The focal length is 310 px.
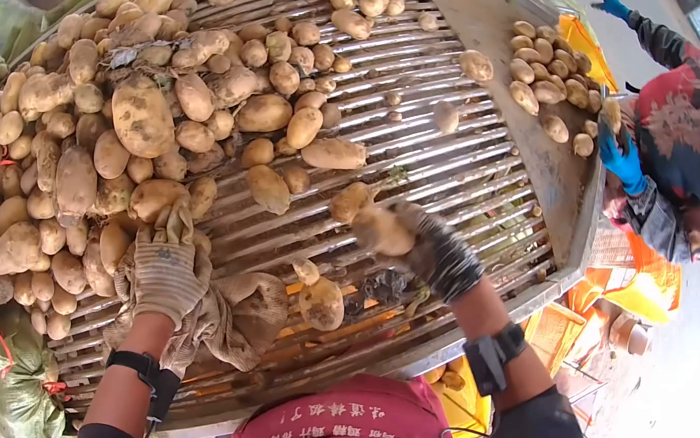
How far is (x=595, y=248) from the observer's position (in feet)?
4.002

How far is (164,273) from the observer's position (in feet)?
1.104

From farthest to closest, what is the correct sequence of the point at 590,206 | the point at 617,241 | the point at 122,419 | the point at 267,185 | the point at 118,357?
the point at 617,241 → the point at 590,206 → the point at 267,185 → the point at 118,357 → the point at 122,419

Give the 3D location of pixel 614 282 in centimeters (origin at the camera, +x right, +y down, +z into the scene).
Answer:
(140.8, 30.6, 118.1)

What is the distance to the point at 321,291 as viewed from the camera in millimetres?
421

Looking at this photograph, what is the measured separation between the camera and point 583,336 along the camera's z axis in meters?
1.236

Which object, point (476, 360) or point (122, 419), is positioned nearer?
point (122, 419)

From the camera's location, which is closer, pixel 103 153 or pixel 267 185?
pixel 103 153

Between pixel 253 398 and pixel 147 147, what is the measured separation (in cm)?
42.6

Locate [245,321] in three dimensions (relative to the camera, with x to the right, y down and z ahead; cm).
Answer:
(-16.0, 15.9, 44.8)

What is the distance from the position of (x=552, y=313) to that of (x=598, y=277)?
42.7 centimetres

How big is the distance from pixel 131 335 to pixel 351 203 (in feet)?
1.125

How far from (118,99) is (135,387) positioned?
338mm

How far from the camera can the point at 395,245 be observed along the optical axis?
37.4 cm

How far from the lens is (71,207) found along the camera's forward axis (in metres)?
0.294

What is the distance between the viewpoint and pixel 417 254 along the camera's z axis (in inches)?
15.60

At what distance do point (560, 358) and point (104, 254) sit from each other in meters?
1.081

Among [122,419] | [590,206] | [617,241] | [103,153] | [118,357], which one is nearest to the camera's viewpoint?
[122,419]

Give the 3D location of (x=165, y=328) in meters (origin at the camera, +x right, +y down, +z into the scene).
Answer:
(-0.217, 0.129, 0.308)

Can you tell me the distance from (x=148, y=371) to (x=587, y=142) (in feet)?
2.919

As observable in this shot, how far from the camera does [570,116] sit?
2.013ft

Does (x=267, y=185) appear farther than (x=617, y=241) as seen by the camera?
No

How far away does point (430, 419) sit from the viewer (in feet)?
1.113
